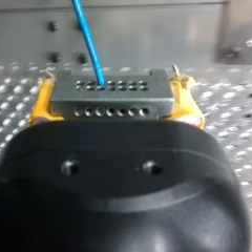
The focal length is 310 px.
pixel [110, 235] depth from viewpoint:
7.5 cm
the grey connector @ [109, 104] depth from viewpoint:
14.0 cm
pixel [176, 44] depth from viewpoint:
29.9 cm
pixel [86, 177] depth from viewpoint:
8.5 cm
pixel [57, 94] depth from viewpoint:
14.2 cm
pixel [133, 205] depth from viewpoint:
7.9 cm
